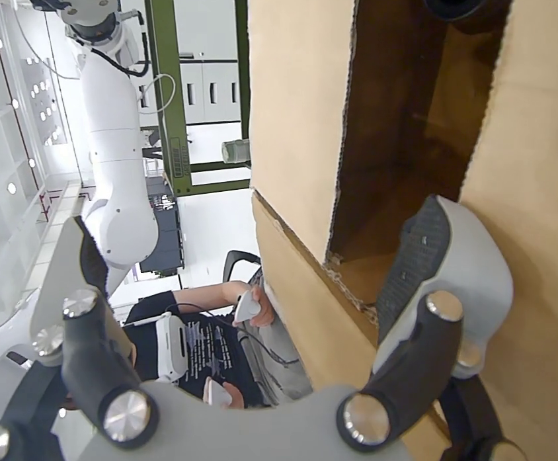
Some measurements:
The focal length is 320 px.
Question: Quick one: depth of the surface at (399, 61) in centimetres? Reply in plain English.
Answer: The camera sees the surface at (399, 61) at a depth of 26.1 cm.

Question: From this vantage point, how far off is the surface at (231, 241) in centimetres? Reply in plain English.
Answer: Measured from the camera, the surface at (231, 241) is 368.4 cm away.

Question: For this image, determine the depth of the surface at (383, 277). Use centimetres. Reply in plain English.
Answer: The depth at the surface at (383, 277) is 18.0 cm.

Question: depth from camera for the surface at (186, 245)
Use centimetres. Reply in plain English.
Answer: The surface at (186, 245) appears at a camera distance of 583.9 cm.

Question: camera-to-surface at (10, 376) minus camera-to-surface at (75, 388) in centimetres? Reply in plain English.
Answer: The difference in camera distance, the surface at (10, 376) minus the surface at (75, 388), is 31.2 cm.

